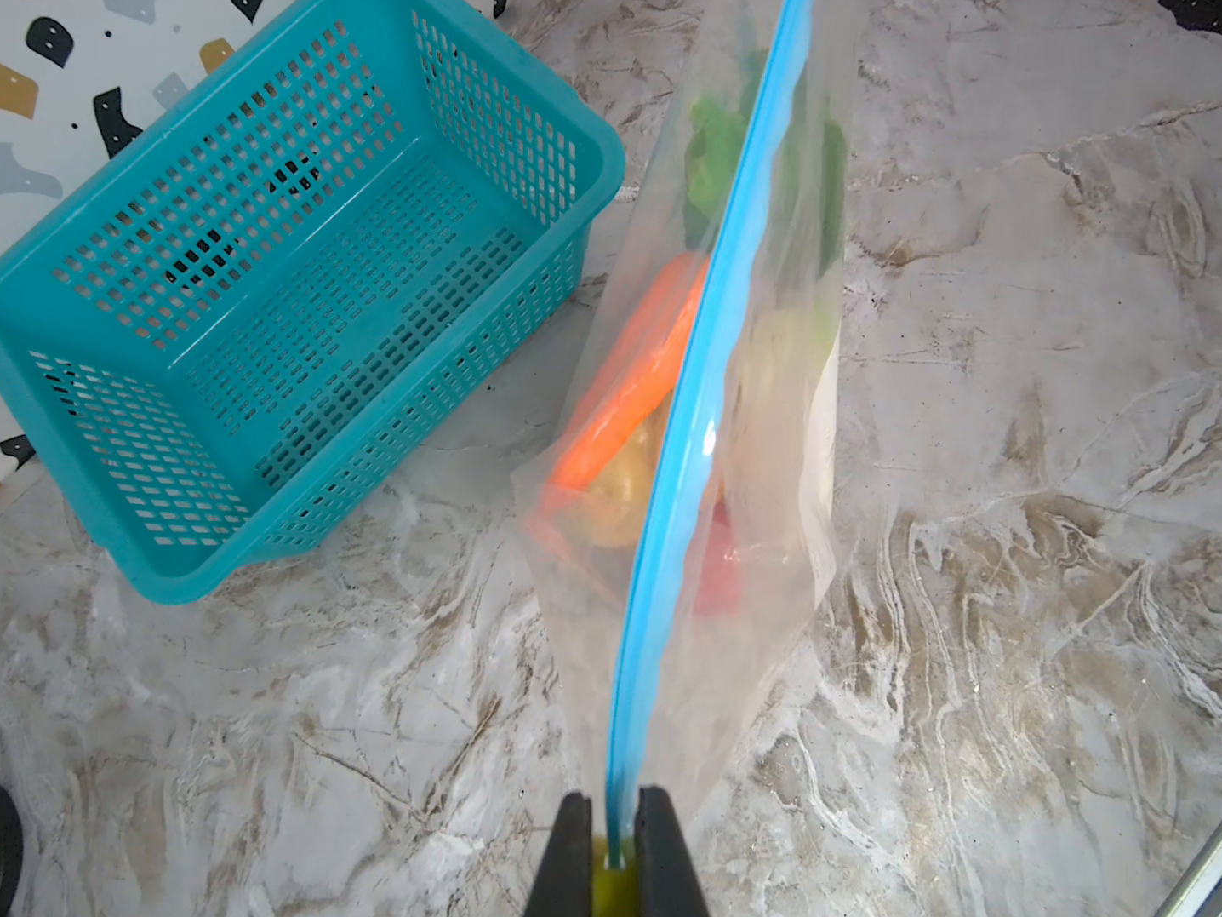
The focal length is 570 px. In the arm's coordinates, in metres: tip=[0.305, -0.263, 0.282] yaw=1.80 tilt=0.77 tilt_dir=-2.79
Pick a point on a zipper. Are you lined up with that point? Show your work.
Zipper: at (693, 388)
Going straight down, the gripper lands at: (652, 726)
Error right in the image ≈ 0.017 m
Error up in the image ≈ 0.069 m
Image right, in the arm's axes = (cos(yaw), sin(yaw)) = (cos(1.80), sin(1.80)) = (-0.227, 0.974)
Image up, in the arm's axes = (-sin(yaw), cos(yaw)) = (-0.974, -0.227)
Move = error right × image right + error up × image up = 0.017 × (-0.227, 0.974) + 0.069 × (-0.974, -0.227) = (-0.071, 0.001) m
New position = tip + move = (0.305, -0.263) + (-0.071, 0.001) = (0.234, -0.262) m
Length of the move = √((-0.071)² + 0.001²) = 0.071 m
Lined up (within 0.02 m)? 0.071 ≥ 0.02, so no
